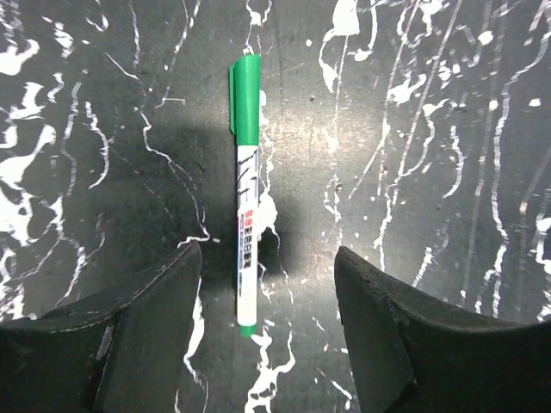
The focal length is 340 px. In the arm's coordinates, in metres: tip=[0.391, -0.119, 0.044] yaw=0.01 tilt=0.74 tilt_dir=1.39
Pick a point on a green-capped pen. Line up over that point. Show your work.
Green-capped pen: at (247, 225)
Spot straight below the gripper: (258, 240)
Error right in the image ≈ -0.006 m
Error up in the image ≈ 0.008 m
Image right, in the arm's axes = (cos(yaw), sin(yaw)) = (cos(0.01), sin(0.01)) = (1.000, 0.010)
Image up, in the arm's axes = (-sin(yaw), cos(yaw)) = (-0.010, 1.000)
Move = error right · image right + error up · image up = -0.006 · (1.000, 0.010) + 0.008 · (-0.010, 1.000) = (-0.006, 0.008) m
New position = tip + move = (0.391, -0.119) + (-0.006, 0.008) = (0.385, -0.111) m
Length of the move = √((-0.006)² + 0.008²) = 0.010 m
Lined up before moving (within 0.02 m)? 0.010 < 0.02, so yes
